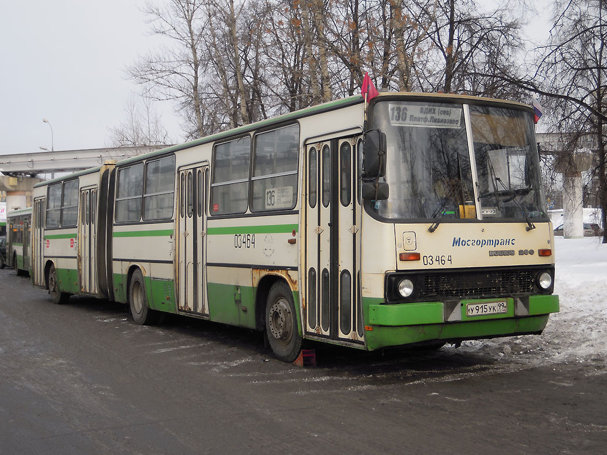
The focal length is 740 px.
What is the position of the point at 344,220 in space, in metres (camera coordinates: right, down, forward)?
(0.44, -0.08, 8.00)

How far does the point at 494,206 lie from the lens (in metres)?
7.84

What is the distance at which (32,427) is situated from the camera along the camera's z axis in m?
6.21

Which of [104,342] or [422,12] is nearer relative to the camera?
[104,342]

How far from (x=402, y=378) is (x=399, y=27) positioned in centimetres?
933

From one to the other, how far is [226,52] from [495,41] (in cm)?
1282

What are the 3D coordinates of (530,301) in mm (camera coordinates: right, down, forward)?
(2438, 795, 7895)

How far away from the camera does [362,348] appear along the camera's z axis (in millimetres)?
7616

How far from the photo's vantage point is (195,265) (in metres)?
11.3

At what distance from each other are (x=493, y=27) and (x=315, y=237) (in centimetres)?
945

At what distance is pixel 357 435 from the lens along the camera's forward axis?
5746mm

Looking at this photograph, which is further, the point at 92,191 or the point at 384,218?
the point at 92,191

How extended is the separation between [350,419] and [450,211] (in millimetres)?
2518

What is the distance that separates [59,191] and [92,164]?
3712 cm

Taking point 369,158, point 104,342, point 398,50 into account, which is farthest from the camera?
point 398,50

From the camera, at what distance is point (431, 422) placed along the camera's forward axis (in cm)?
608

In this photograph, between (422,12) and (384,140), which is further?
(422,12)

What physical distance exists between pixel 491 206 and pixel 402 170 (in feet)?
3.56

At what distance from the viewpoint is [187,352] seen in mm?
10268

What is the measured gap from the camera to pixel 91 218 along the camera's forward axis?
51.1 ft

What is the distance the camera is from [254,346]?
1065cm

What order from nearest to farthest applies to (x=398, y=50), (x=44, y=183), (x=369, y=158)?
1. (x=369, y=158)
2. (x=398, y=50)
3. (x=44, y=183)

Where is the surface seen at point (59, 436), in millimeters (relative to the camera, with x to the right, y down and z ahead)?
(-1967, 1680, 5920)
